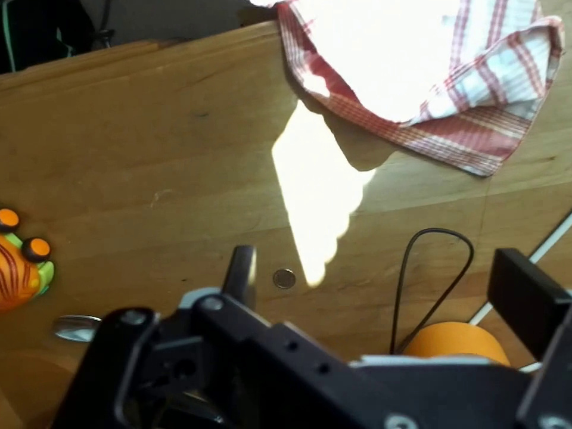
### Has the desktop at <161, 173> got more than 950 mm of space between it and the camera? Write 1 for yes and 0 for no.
0

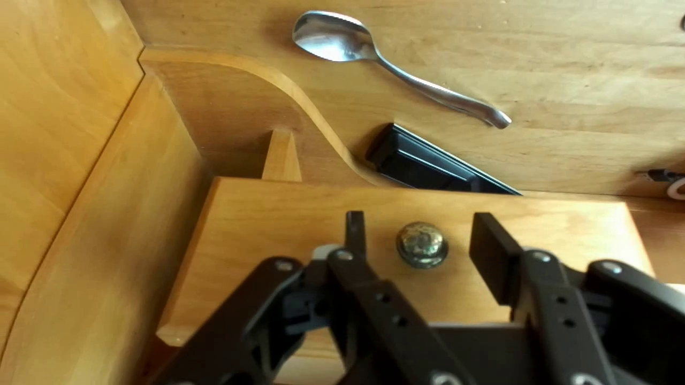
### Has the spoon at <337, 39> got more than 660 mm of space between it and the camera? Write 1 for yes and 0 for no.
0

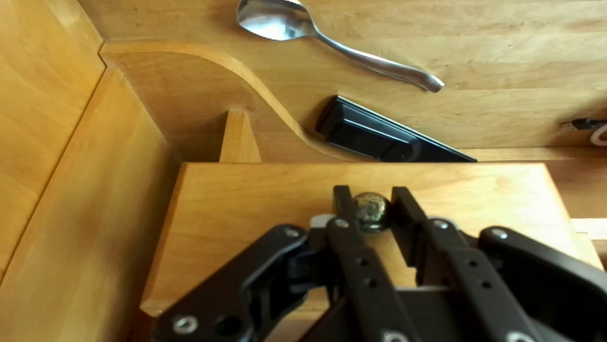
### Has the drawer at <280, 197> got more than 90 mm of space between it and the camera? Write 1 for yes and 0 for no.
1

